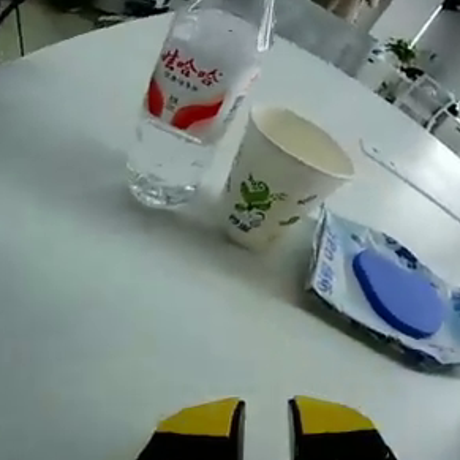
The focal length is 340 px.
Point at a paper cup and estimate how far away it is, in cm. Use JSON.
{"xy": [291, 165], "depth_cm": 17.6}
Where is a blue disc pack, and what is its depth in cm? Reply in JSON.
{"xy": [400, 294], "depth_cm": 26.9}
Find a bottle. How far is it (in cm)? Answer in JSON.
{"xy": [206, 70], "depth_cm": 14.4}
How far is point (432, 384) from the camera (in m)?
0.23
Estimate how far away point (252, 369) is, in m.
0.18
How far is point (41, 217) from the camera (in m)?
0.17
